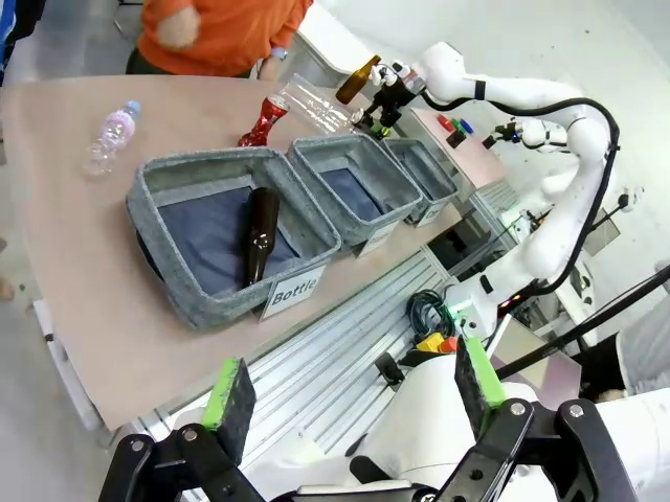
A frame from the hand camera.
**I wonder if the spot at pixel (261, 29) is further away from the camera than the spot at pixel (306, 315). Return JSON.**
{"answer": true}

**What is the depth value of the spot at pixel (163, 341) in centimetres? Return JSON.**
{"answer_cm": 43.4}

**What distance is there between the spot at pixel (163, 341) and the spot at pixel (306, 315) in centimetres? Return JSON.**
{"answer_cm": 24.3}

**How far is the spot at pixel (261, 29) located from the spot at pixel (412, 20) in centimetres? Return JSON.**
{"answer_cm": 235.7}

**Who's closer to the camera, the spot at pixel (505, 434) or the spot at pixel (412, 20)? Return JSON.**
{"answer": "spot at pixel (505, 434)"}

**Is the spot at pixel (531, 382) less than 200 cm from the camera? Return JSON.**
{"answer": true}

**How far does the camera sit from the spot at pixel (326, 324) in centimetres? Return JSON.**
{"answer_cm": 80.1}

